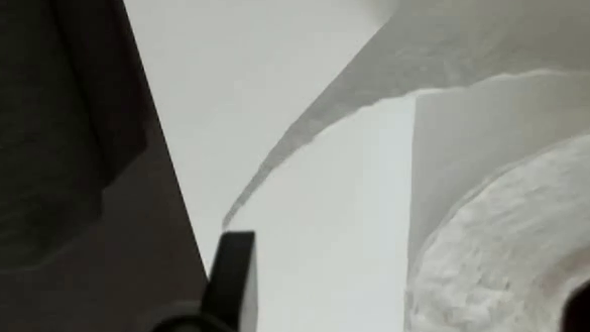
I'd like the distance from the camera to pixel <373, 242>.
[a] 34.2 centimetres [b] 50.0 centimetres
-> b
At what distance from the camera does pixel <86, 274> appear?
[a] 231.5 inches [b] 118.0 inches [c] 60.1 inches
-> c
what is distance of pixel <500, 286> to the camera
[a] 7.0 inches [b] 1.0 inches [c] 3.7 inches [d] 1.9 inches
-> a
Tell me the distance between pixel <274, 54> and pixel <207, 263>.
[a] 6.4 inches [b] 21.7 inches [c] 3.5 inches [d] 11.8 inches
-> a
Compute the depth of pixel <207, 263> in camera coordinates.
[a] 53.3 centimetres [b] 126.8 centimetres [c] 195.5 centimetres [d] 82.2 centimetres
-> a
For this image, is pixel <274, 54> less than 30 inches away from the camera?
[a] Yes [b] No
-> a
